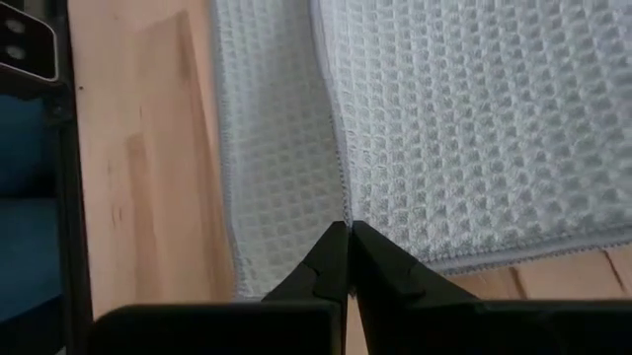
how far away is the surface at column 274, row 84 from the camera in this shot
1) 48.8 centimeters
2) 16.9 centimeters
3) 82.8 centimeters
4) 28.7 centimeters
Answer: 2
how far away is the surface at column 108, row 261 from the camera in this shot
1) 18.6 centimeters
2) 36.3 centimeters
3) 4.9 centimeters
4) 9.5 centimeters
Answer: 1
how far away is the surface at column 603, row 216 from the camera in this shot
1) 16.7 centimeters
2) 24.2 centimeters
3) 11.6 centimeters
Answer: 3
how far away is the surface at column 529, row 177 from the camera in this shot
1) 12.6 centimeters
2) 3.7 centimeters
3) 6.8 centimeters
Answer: 1
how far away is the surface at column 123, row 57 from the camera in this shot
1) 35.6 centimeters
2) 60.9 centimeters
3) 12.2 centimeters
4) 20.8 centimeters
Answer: 4
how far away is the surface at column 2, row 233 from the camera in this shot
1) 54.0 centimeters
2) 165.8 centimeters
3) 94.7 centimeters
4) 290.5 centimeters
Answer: 1
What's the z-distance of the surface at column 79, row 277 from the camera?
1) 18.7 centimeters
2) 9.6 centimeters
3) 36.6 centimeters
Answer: 1
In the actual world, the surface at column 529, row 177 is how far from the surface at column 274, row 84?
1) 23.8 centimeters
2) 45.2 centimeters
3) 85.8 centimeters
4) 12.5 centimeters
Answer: 4
